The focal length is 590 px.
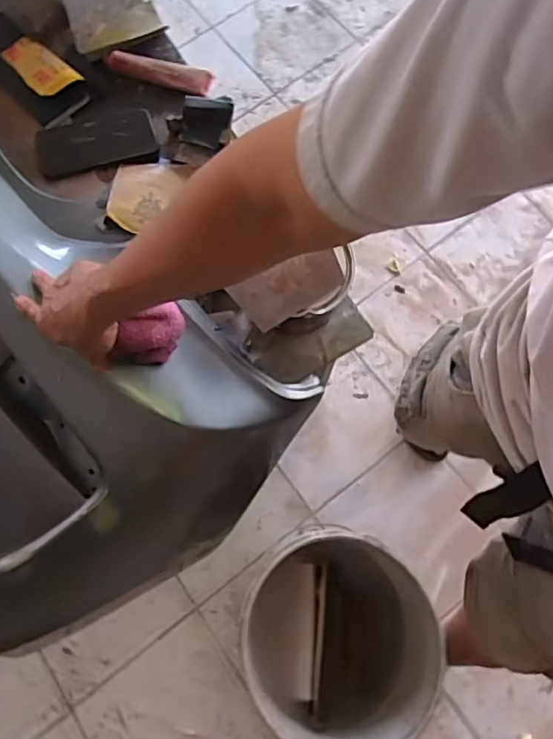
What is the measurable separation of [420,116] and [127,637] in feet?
4.104

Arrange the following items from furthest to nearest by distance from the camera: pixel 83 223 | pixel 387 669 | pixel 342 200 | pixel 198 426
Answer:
1. pixel 387 669
2. pixel 83 223
3. pixel 198 426
4. pixel 342 200

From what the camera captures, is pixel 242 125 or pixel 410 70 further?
pixel 242 125

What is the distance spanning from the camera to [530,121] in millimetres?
194

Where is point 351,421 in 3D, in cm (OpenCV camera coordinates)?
(16.3, 10.8, 136.5)

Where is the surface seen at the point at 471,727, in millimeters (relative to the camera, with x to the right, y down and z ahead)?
(353, 648, 1230)

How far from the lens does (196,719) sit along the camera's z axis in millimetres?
1216

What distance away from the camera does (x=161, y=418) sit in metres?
0.650

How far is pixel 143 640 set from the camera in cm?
124.3

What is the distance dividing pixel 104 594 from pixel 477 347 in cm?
55.2

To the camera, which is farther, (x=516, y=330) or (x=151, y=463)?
(x=151, y=463)

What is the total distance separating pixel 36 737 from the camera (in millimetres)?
1193

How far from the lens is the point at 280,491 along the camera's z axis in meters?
1.315

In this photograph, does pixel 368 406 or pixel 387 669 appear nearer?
pixel 387 669

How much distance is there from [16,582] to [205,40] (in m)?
1.454

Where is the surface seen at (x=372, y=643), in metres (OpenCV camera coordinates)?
(0.149, 0.431, 1.035)

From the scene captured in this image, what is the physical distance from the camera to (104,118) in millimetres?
803

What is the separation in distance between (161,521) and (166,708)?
653 millimetres

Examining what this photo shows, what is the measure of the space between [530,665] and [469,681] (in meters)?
0.499

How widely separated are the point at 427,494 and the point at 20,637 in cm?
85.5

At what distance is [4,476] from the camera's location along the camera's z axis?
26.80 inches

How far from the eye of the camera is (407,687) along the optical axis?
992mm

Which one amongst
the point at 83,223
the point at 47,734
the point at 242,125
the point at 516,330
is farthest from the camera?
the point at 242,125
